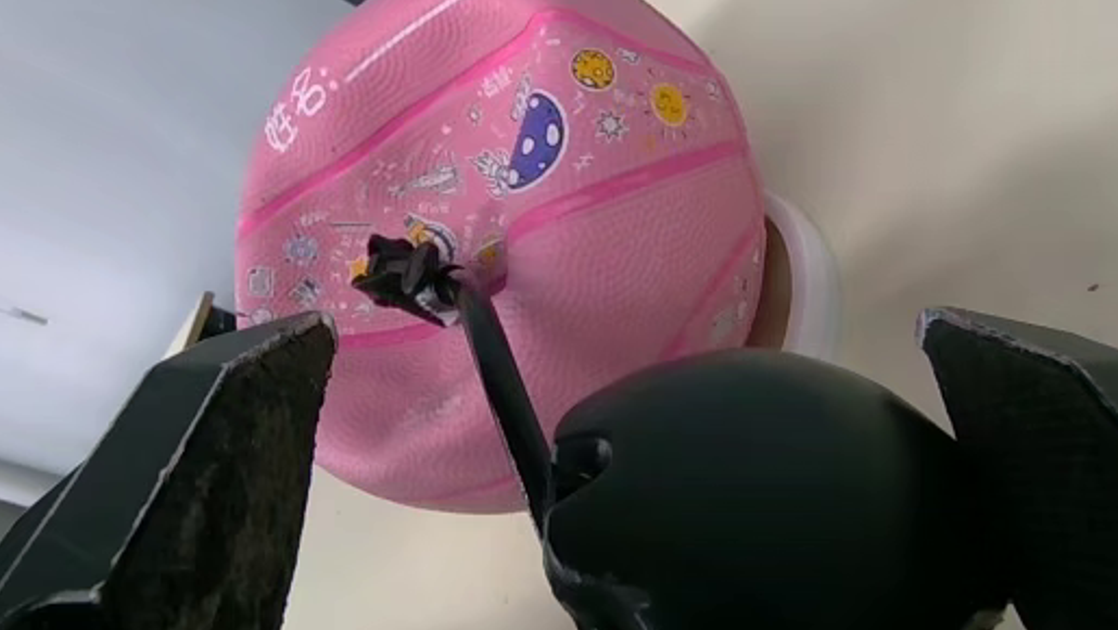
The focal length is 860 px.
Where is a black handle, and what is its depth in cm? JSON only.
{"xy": [747, 531], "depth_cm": 6.9}
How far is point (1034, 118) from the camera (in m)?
0.205
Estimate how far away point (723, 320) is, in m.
0.209
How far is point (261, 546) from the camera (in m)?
0.075
